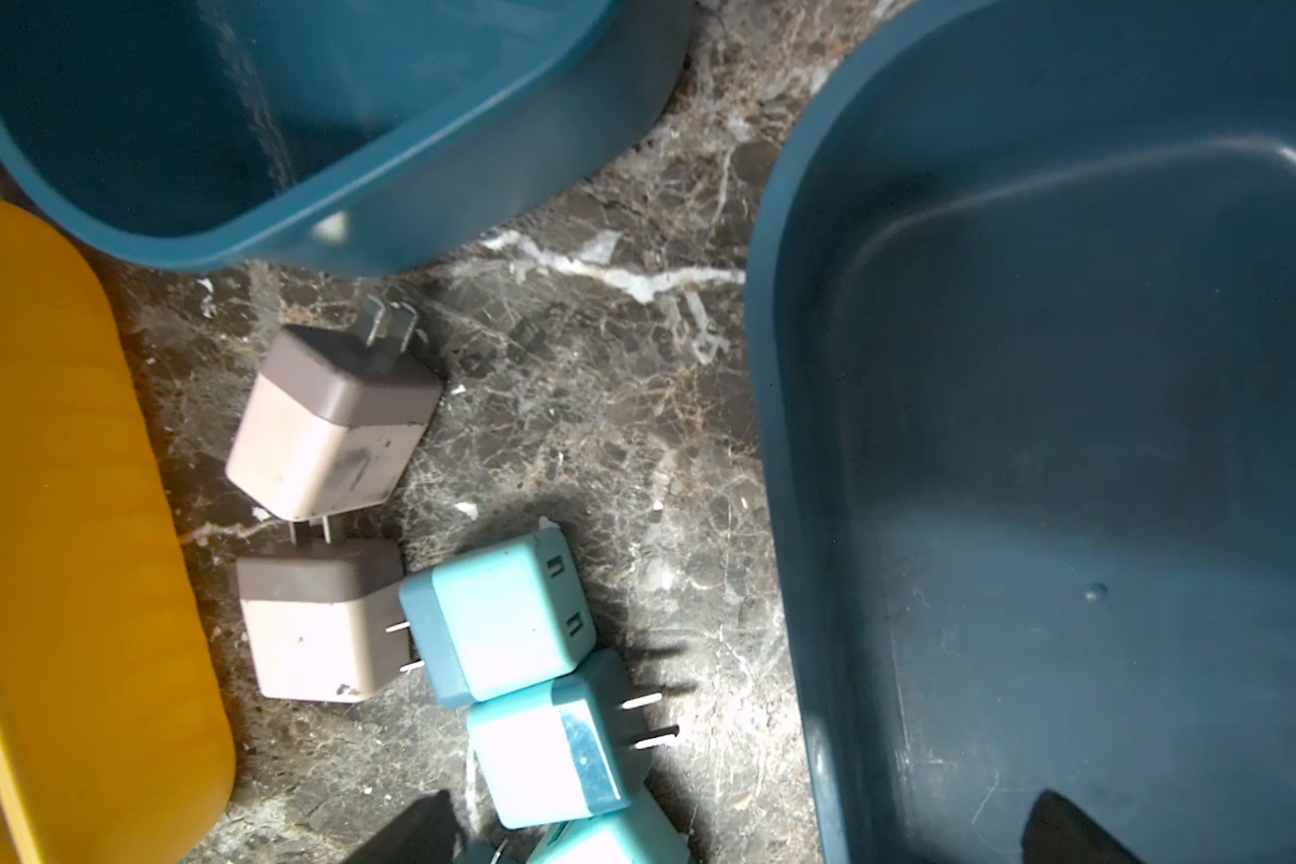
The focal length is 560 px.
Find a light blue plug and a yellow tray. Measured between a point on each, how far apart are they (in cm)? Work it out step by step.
Light blue plug: pixel (500, 620), depth ≈ 16.4 cm
Yellow tray: pixel (83, 734), depth ≈ 16.4 cm
Difference in the image plane ≈ 12.7 cm
Depth difference = 16.4 - 16.4 = 0.0 cm
Straight-line distance = √(difference in the image plane² + depth difference²) = √(12.7² + 0.0²) = 12.7 cm
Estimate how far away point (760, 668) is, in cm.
18.3
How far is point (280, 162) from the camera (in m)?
0.177
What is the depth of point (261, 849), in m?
0.220
